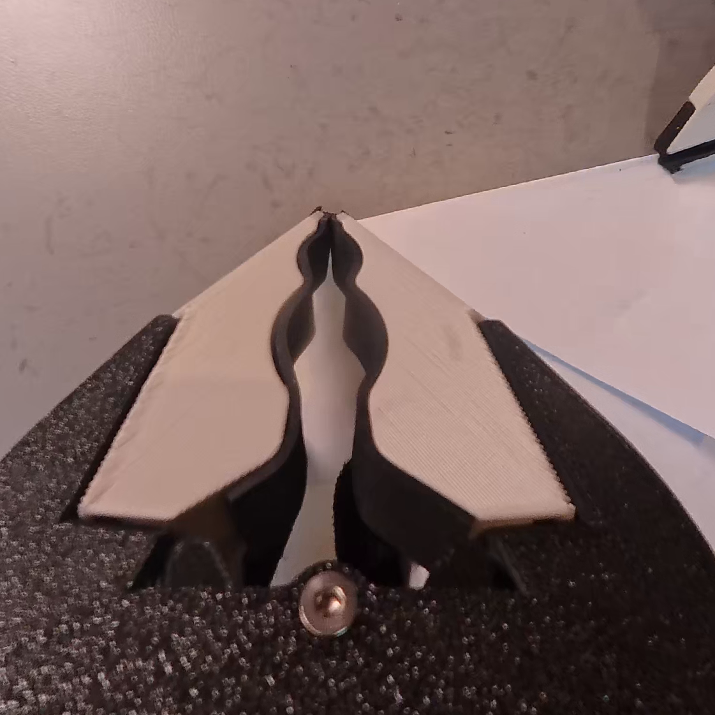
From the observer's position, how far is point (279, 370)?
0.087 m

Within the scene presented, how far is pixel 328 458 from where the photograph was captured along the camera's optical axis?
0.500 ft

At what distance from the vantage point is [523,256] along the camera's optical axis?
0.502ft

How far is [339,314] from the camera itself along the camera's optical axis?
15.1 centimetres

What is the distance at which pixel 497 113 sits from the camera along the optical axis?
151 mm

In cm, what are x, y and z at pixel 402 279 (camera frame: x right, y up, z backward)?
(0.9, 1.7, -10.7)

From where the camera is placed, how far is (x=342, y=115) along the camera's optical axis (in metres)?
0.148

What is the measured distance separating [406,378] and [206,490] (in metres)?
0.035

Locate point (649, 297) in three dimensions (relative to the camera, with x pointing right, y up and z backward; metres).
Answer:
(0.086, 0.019, -0.156)

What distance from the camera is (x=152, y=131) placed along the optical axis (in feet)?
0.474

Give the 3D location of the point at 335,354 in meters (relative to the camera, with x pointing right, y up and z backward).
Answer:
(-0.007, 0.002, -0.151)

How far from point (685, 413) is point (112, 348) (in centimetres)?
16.7

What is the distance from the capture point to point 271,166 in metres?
0.147

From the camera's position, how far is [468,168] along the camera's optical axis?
0.495 ft
